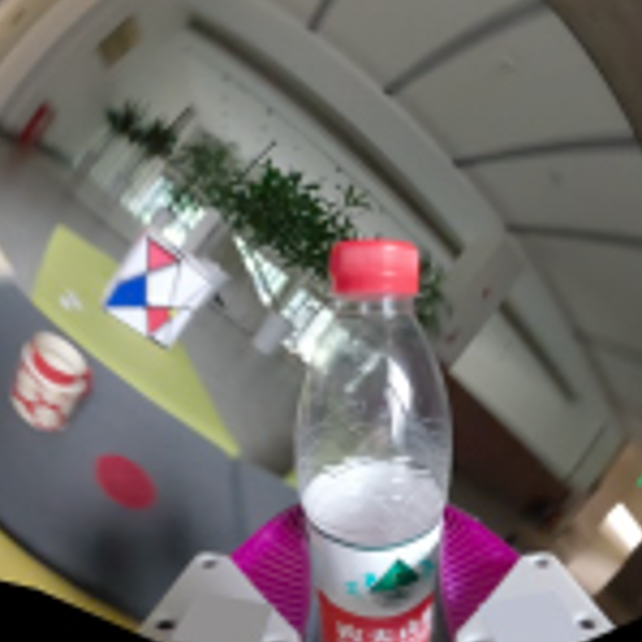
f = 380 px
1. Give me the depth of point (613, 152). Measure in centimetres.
203.1 centimetres
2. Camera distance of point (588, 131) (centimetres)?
210.0 centimetres
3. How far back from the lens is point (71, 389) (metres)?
0.366 metres
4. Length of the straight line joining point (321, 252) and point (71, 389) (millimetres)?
3730 millimetres
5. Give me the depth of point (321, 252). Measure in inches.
157.3 inches
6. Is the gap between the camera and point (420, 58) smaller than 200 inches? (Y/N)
Y
